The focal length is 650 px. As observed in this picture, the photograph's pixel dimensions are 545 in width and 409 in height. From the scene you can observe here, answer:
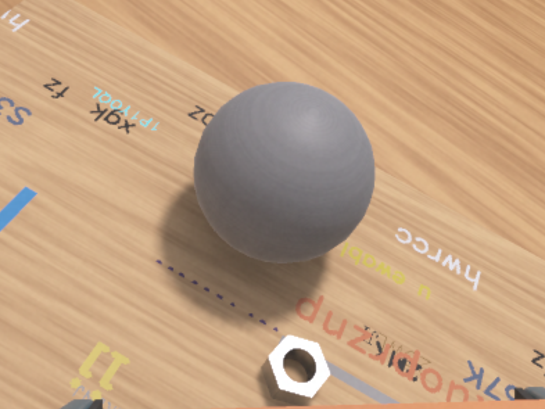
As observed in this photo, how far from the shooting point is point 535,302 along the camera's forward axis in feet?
0.93

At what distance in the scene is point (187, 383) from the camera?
219 millimetres

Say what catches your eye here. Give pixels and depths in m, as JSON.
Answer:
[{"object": "ball", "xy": [284, 172], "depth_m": 0.206}, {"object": "nut", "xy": [303, 357], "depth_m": 0.231}]

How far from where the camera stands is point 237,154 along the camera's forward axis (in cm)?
21.0

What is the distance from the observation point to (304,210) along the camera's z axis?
20.9cm

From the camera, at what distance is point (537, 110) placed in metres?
0.36

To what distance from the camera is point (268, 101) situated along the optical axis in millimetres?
215

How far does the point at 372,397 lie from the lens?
236 mm
